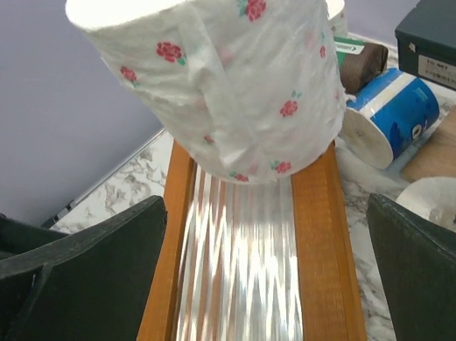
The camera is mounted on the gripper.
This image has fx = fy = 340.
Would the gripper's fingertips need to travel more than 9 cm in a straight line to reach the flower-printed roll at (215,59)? No.
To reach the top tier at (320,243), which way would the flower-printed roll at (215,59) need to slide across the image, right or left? right
